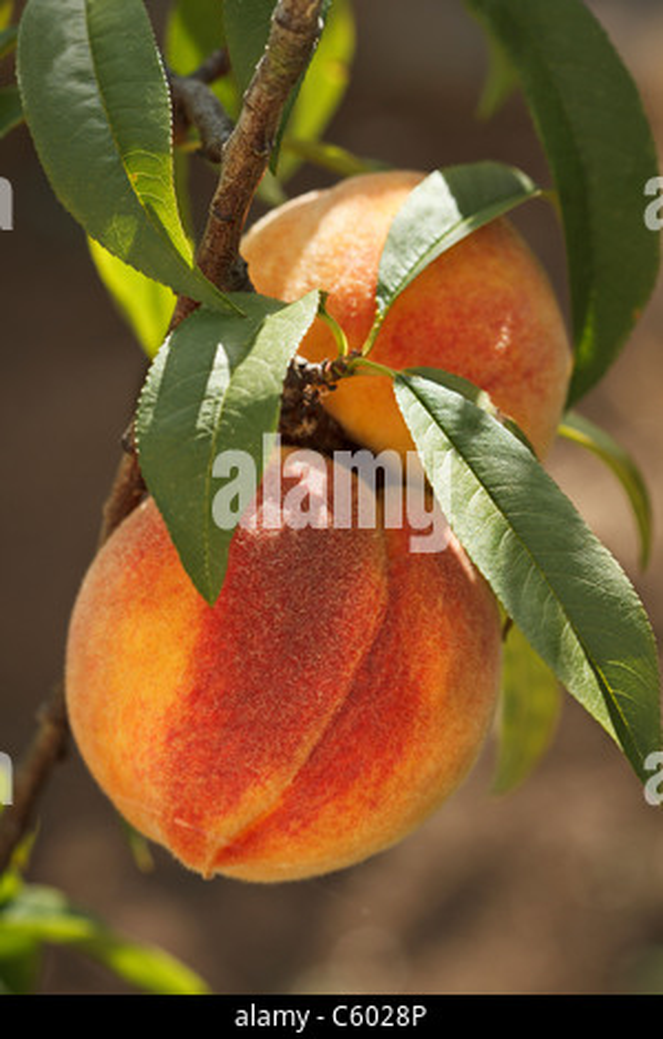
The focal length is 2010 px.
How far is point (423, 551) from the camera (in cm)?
38.1
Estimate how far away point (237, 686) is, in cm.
36.0
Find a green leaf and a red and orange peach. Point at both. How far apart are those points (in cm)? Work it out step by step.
Green leaf: at (213, 418), depth: about 31.8 cm
Red and orange peach: at (279, 688), depth: about 36.0 cm
Gap across the image: about 4.7 cm
Depth gap = 36.0 - 31.8 = 4.2 cm
Straight-line distance = sqrt(gap across the image^2 + depth gap^2) = sqrt(4.7^2 + 4.2^2) = 6.3 cm
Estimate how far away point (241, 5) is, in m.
0.358
